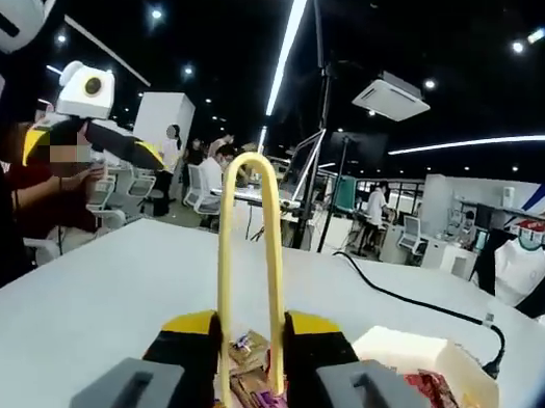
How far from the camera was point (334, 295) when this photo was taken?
34.1 centimetres

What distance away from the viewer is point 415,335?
0.579 feet

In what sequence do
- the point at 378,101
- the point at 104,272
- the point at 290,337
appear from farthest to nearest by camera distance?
the point at 378,101, the point at 104,272, the point at 290,337

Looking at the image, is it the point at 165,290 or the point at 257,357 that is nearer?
the point at 257,357

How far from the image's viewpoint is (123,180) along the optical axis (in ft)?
7.434

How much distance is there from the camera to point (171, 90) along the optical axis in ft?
13.851

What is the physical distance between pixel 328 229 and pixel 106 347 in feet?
6.322

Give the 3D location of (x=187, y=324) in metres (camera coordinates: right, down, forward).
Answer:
(-0.036, 0.052, 0.080)

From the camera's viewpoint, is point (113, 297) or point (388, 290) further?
point (388, 290)

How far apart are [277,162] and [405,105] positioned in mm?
3535

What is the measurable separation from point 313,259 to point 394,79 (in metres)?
2.858

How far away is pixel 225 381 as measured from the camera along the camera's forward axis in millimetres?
86

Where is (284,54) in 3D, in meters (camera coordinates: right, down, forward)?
(0.184, -1.770, 2.153)

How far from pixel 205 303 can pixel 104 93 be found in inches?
11.92

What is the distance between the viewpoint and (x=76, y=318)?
4.70 inches

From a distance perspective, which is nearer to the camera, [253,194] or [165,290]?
[165,290]

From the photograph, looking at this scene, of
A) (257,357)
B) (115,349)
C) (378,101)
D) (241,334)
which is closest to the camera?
(115,349)

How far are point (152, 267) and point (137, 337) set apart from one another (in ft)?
0.515

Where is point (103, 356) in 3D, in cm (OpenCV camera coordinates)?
(-12.8, 11.8, 9.9)

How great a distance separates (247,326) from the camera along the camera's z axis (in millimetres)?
211

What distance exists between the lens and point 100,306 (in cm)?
15.3

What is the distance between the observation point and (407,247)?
3.070 meters

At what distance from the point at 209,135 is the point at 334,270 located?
5340 millimetres
